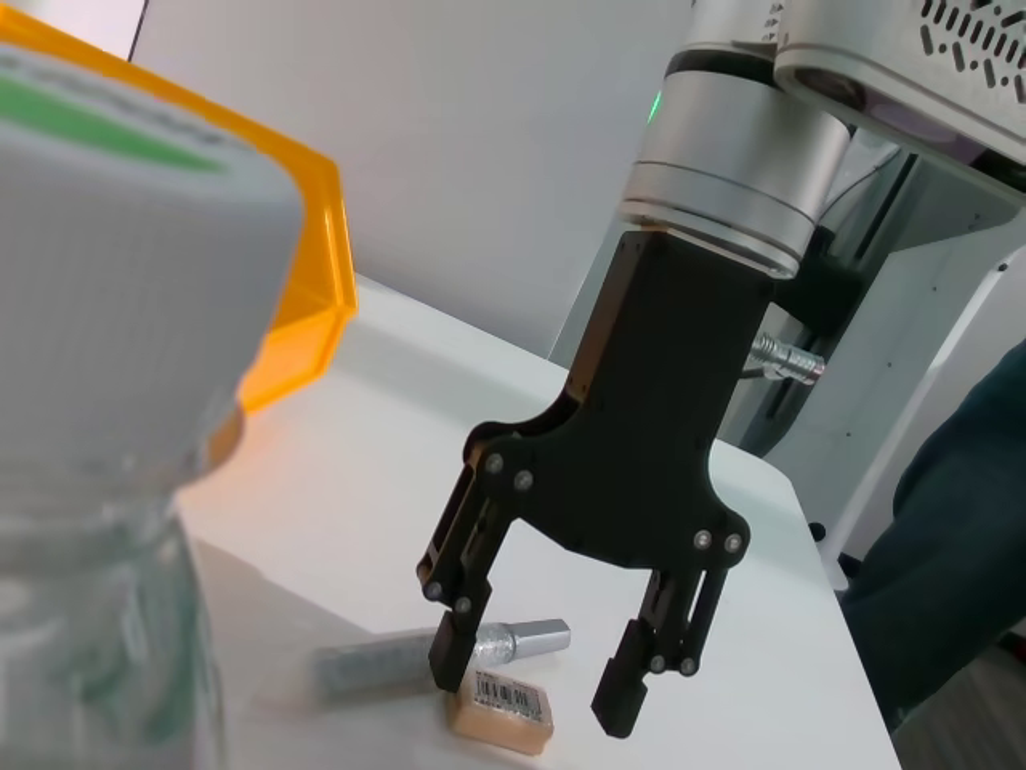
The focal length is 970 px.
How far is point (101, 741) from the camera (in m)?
0.250
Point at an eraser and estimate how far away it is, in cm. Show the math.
Pixel: (504, 713)
Endpoints: (449, 696), (552, 726)
Size in the image = √((552 - 449)² + (726 - 696)²) = 107 px
Real size ≈ 3.4 cm
Depth = focal length · real size / size in the image = 970 · 3.4 / 107 = 30.8 cm
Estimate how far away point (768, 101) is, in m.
0.239
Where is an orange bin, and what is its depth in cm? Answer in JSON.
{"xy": [318, 300], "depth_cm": 45.4}
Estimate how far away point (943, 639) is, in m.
1.265
